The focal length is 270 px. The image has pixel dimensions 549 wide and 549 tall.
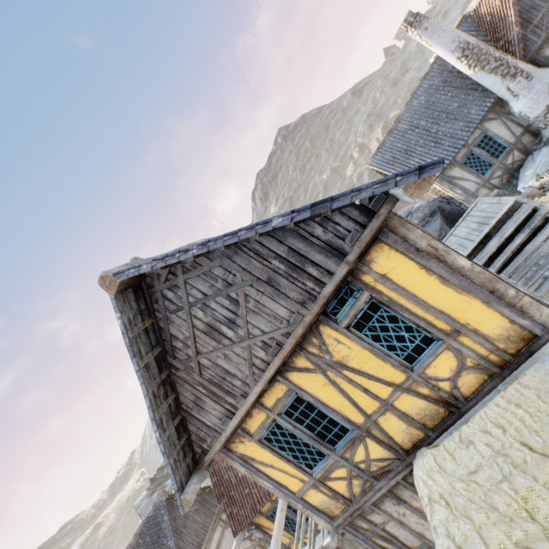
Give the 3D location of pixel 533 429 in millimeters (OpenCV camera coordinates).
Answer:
(3117, 1866, 3309)

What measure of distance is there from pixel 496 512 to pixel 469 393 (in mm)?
1584

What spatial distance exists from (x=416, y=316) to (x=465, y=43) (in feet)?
43.0

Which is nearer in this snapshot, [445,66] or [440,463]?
[440,463]

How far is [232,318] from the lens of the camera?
15.2 feet

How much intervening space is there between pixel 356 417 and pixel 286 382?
138 centimetres

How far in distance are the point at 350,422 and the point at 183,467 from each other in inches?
130

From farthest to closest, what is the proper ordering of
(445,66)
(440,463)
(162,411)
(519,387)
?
(445,66) > (162,411) > (440,463) > (519,387)

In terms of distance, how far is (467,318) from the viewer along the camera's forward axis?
13.4 feet

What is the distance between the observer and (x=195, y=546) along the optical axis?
41.9ft

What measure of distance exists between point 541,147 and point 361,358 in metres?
13.9

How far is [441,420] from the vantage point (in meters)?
4.61

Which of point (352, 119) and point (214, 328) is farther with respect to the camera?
point (352, 119)

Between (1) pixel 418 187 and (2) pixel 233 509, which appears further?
(2) pixel 233 509

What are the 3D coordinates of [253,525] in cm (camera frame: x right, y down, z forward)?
(-81, 971, 1062)

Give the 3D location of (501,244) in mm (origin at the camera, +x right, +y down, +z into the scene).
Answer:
(5269, -707, 6375)

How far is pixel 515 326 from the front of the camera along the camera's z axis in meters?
3.98

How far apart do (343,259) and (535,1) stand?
15.1m

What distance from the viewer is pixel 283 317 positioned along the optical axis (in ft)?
14.5

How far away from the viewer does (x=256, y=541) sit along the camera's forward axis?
10508 millimetres

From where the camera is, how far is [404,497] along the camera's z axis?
5.20 meters

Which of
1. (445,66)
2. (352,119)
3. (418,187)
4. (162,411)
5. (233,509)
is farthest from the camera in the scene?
(352,119)

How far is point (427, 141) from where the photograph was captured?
44.5 ft
